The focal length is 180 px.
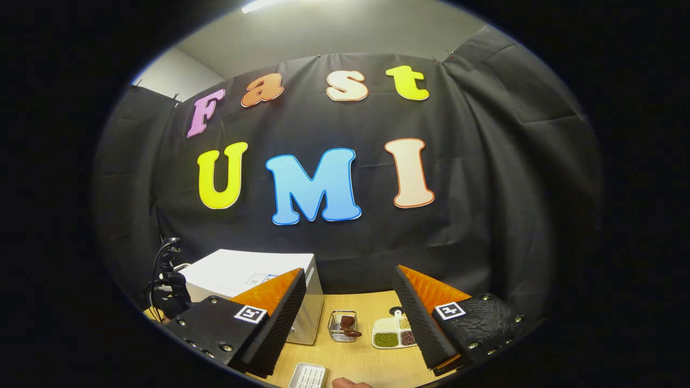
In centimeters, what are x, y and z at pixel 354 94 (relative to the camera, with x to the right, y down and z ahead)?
(3.8, -50.9, 62.2)

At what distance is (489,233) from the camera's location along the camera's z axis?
0.536 metres

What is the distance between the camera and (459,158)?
0.594 meters

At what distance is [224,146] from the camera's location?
60.4 cm

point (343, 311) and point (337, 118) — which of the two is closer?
point (343, 311)

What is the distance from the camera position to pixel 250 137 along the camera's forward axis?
0.611 metres

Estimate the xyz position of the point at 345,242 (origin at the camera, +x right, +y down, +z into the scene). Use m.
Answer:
(-0.002, 0.197, 0.640)

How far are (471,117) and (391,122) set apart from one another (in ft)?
1.331

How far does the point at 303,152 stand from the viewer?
0.631 meters

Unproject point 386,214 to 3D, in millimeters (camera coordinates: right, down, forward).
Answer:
(153, 72, 636)

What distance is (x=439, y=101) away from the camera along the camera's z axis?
1.971 feet

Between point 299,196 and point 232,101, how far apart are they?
0.676m

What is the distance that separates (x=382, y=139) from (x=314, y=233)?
1.620 ft

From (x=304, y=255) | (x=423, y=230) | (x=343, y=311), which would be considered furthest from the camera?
(x=423, y=230)

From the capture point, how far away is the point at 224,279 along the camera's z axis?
32.5cm

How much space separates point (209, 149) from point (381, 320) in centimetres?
105.0

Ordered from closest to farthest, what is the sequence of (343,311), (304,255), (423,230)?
(343,311) → (304,255) → (423,230)

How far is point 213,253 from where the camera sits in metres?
0.494

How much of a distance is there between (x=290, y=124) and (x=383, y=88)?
0.453 meters

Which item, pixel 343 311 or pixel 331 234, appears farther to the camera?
pixel 331 234

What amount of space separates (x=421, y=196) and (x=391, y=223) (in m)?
0.166

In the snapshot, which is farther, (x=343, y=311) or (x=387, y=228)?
(x=387, y=228)

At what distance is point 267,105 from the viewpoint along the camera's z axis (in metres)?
0.606
